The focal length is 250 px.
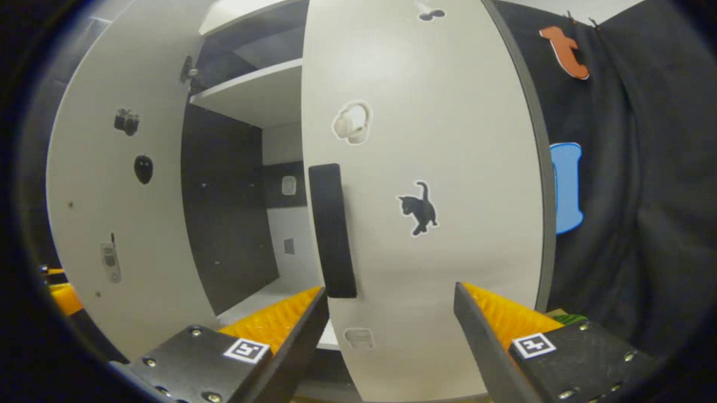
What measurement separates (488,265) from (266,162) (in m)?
0.554

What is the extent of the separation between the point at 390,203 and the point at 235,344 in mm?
199

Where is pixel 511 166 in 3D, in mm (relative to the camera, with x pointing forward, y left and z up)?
(207, -153, 39)

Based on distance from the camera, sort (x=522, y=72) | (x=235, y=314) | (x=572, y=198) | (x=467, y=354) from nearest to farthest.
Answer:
(x=522, y=72) < (x=467, y=354) < (x=235, y=314) < (x=572, y=198)

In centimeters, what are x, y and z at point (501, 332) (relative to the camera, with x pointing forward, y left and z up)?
(7.9, -6.1, -6.9)

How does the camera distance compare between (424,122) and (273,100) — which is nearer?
(424,122)

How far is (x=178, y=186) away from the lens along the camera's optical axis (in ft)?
0.979

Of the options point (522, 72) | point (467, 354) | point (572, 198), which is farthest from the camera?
point (572, 198)

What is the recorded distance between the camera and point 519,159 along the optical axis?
204 millimetres

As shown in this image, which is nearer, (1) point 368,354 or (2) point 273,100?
(1) point 368,354

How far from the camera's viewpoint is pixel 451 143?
220 millimetres

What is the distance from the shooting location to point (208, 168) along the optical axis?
1.265 feet

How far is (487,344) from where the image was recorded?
0.077 metres

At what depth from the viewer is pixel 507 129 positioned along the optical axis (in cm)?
20.3

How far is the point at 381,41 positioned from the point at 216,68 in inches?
14.22

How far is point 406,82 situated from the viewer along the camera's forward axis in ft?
0.735

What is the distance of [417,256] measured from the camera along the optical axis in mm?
239

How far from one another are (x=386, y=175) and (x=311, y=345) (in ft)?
0.605

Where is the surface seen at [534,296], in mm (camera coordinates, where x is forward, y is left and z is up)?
(209, -201, -133)

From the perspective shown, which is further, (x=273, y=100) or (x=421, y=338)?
(x=273, y=100)

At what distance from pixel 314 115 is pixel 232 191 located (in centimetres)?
31.0

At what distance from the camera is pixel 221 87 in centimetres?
32.0

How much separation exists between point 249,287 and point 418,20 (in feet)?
2.009
